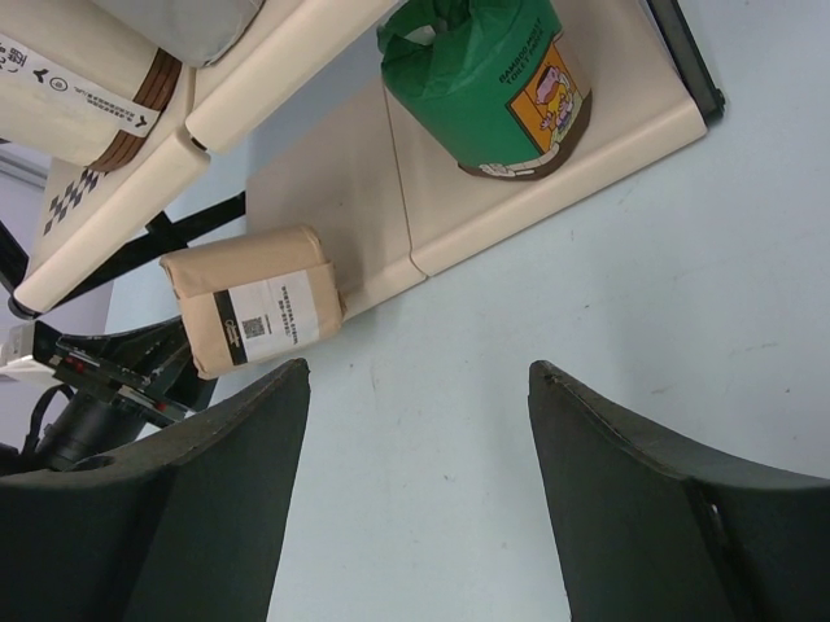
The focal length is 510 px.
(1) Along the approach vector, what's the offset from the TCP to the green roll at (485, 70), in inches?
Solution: Around 8.0 inches forward.
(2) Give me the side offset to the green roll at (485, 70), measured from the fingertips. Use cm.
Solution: It comes to 3.8 centimetres right.
